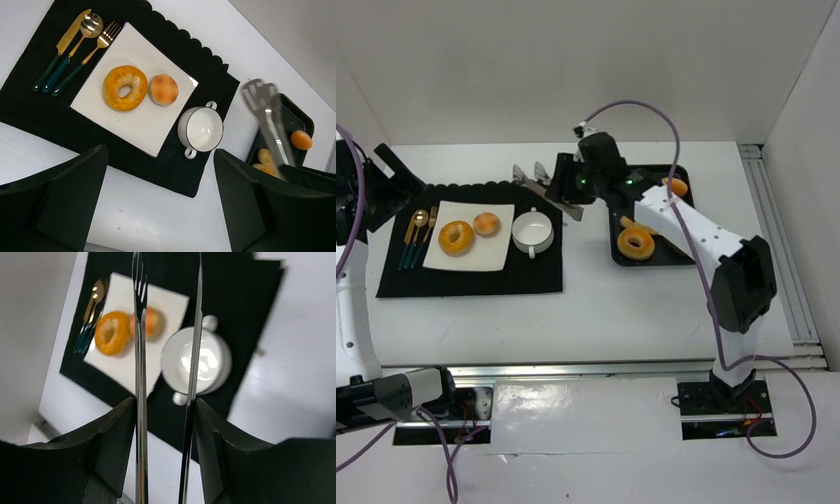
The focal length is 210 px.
From where the picture was taken, the white two-handled bowl near [176, 361] is about 0.348 m away.
The distance from the camera to the surface at [95, 445] is 0.074 m.
The surface at [159, 437] has a depth from the camera of 0.394 m.
